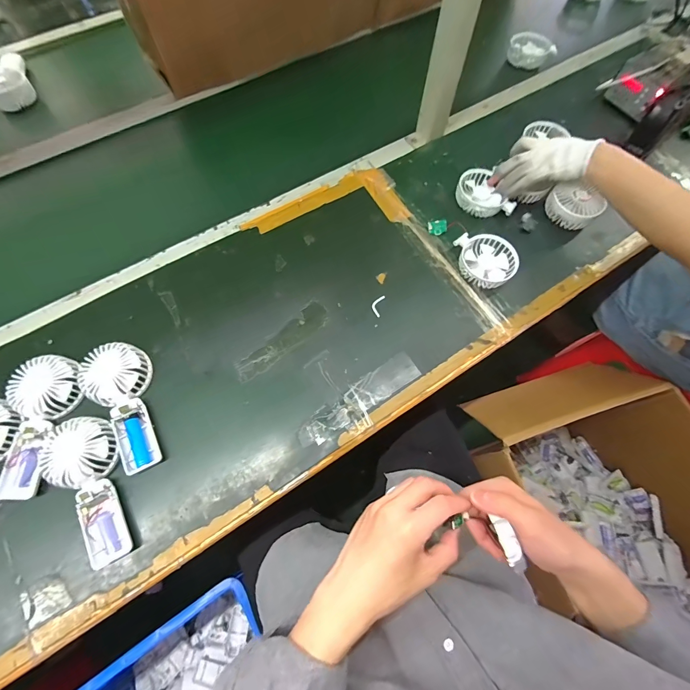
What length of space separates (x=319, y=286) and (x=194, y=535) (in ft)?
1.267

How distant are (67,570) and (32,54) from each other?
1265 mm

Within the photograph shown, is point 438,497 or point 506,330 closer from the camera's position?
point 438,497

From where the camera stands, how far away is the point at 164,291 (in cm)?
54.8

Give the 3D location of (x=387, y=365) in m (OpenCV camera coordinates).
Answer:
(0.064, 0.031, 0.517)

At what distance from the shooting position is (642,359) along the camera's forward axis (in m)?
0.786

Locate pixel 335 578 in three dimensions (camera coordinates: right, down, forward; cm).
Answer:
(-0.8, 20.6, 30.4)

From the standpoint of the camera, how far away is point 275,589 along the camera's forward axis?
493mm

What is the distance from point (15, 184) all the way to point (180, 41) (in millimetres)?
466

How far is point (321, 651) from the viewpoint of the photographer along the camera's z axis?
0.907ft

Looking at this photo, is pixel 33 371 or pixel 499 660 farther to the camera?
pixel 33 371

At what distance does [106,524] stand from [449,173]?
0.754 metres

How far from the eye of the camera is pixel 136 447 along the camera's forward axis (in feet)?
1.487

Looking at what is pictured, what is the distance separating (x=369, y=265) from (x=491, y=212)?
0.771 ft

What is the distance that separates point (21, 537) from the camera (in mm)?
425

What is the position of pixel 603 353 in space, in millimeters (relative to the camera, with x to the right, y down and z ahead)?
(736, 25, 984)

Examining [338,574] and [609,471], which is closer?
[338,574]

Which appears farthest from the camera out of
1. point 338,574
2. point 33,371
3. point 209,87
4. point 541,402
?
point 541,402

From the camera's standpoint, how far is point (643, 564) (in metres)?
0.796

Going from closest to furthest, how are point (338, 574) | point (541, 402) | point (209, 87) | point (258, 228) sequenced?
point (338, 574)
point (258, 228)
point (209, 87)
point (541, 402)

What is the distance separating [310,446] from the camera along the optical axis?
0.472 m

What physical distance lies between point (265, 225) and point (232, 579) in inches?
26.18

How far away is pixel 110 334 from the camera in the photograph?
521 millimetres
